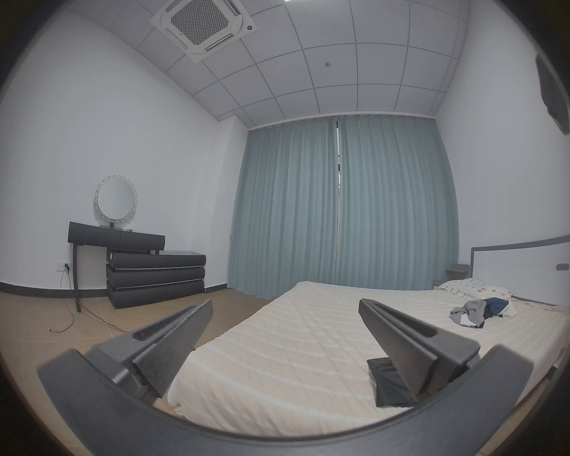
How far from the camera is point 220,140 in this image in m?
2.256

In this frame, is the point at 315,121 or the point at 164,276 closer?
the point at 164,276

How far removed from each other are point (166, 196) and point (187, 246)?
0.757 meters

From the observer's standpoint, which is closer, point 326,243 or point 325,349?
point 325,349

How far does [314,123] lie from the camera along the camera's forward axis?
2.218m

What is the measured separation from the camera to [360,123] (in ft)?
6.417

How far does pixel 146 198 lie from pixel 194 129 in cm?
129.8

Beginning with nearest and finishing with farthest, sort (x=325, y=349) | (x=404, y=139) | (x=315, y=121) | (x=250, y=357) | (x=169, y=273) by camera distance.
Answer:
(x=250, y=357), (x=325, y=349), (x=169, y=273), (x=404, y=139), (x=315, y=121)

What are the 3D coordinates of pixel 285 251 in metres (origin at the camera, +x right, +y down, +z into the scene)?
(0.007, 0.316, 2.090)

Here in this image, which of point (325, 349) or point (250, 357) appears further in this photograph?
point (325, 349)

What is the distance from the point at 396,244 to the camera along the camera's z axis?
162.9cm

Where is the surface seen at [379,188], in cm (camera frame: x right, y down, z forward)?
(122.9, -52.1, 177.5)

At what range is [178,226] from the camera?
6.129ft

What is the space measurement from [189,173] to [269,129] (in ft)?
5.261

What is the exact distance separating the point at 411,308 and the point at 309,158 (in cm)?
215.5

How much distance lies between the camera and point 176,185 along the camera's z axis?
1.803m

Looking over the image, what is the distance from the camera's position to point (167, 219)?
1.710 meters

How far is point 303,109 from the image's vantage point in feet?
6.852

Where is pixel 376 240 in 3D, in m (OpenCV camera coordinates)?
(1.130, 0.146, 1.720)

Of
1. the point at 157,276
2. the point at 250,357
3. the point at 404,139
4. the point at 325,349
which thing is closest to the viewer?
the point at 250,357

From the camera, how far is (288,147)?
7.590 feet

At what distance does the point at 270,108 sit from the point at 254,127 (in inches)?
23.10

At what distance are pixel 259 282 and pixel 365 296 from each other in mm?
1473
